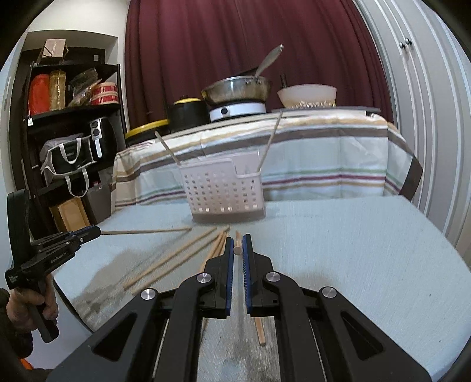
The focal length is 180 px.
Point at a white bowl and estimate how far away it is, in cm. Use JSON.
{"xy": [300, 96], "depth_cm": 51.1}
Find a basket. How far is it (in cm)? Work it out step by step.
Position in the image: (223, 187)
Opposite edges: (185, 194), (261, 184)
Span in pixels = sqrt((261 - 185)^2 + (194 - 184)^2) = 77 px
Actual span: about 18.1 cm
Distance = focal length * actual span / span in pixels = 180 * 18.1 / 77 = 42.3 cm
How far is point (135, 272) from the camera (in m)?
0.273
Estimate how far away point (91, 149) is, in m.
0.764
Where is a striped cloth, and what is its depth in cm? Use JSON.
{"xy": [334, 153], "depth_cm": 46.7}
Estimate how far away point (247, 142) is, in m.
0.540
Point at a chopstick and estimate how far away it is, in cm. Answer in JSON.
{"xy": [205, 234], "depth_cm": 37.6}
